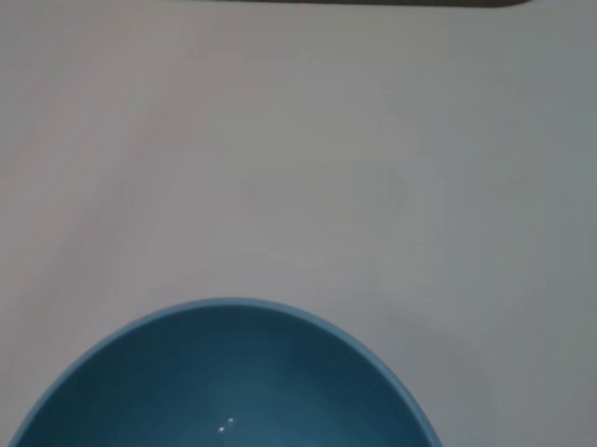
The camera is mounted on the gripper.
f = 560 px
How far does the camera sit from pixel (342,279) (millimeters)? Leave out the unit.

314

How far is pixel (242,158) from me, looking through this camera (millimeters)? Leave out the unit.

386

Pixel (32,18) and pixel (270,150): which of them is farther from the lens?

pixel (32,18)

Is pixel (354,186) farther from the camera than pixel (533,240)?

yes

Find the real distance, not the image one, between pixel (354,186) and pixel (533,240). (in millimeters) Leave out the unit.

107

Depth to pixel (537,155), please. (in millimeters) Leave out the unit.

336

Estimate, in the real 3D scene, the distance from pixel (242,158) to pixel (342,279). (in millimeters) Leave out the unit.

123

